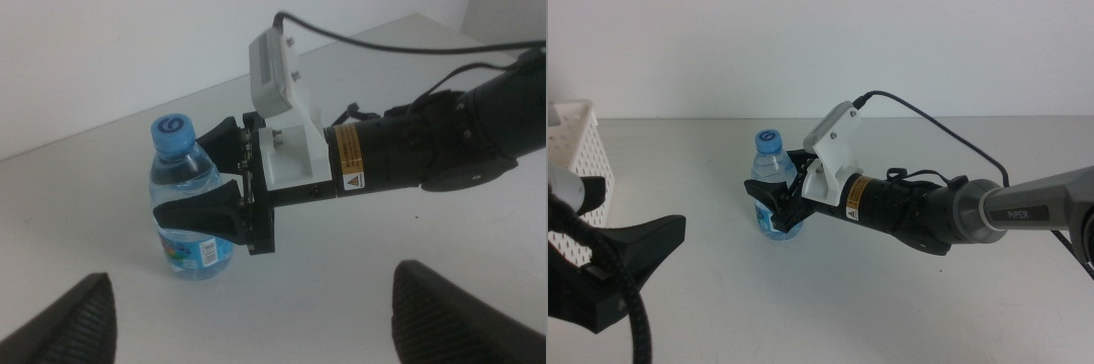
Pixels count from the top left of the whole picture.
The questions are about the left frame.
What's the distance to the bottle at <180, 178> from the camera position? Reply in plain English. 342 mm.
How far apart sideways are the gripper tips and the bottle at <180, 178>, and in what direction? Reply in plain English. About 51 mm to the left, I think.
